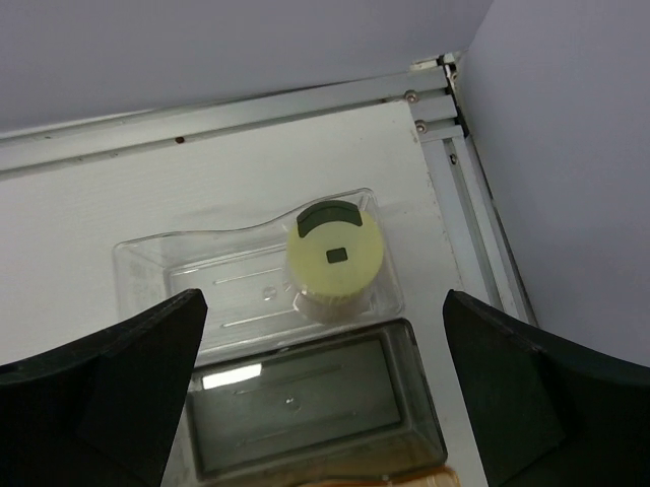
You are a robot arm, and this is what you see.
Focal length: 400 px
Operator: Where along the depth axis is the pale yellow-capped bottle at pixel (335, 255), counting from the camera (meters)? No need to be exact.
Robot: 0.19 metres
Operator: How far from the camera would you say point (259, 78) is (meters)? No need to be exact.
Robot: 0.34 metres
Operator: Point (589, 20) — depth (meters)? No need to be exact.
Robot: 0.22 metres
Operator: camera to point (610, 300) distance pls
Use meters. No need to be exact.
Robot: 0.25 metres
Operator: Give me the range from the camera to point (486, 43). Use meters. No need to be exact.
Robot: 0.32 metres
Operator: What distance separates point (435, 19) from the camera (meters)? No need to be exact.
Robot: 0.31 metres
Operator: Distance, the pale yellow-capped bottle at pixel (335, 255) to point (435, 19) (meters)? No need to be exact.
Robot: 0.24 metres
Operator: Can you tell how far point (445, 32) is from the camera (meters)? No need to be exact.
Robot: 0.33 metres
